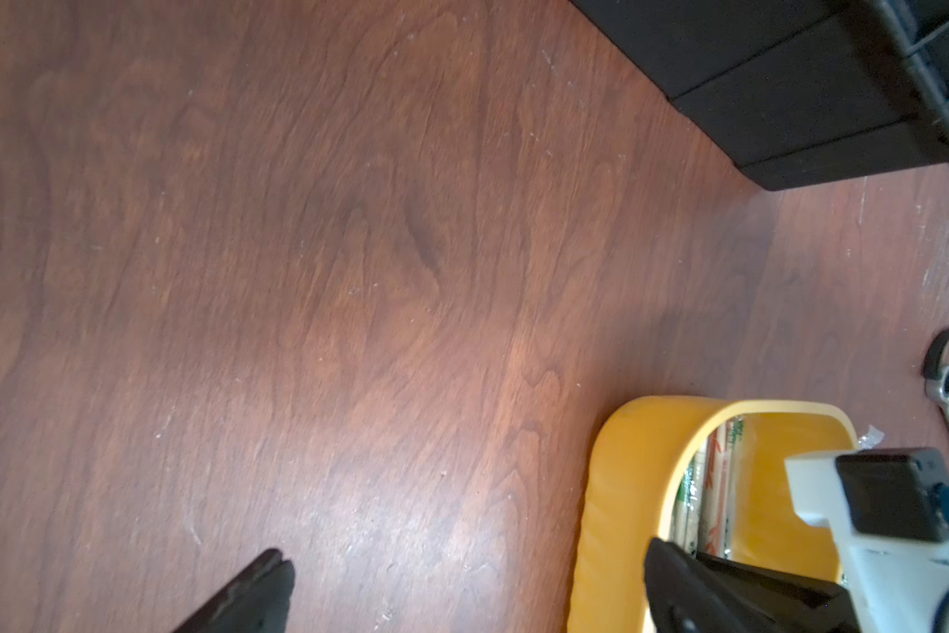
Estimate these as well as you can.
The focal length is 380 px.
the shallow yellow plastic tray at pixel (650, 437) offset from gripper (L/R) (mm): right 88
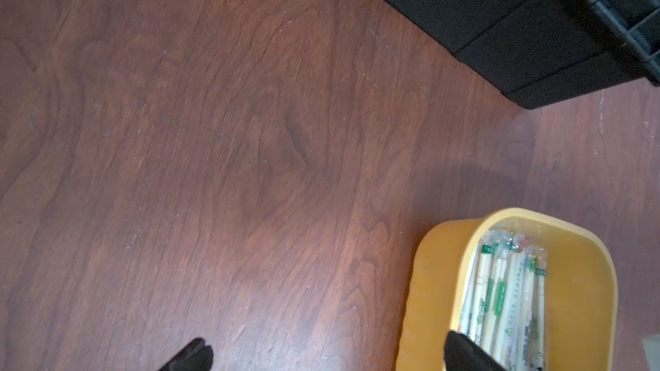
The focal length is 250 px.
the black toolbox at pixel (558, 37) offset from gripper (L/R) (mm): right 162
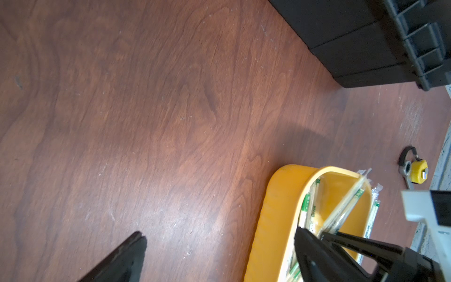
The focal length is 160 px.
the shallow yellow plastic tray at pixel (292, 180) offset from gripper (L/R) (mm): right 90
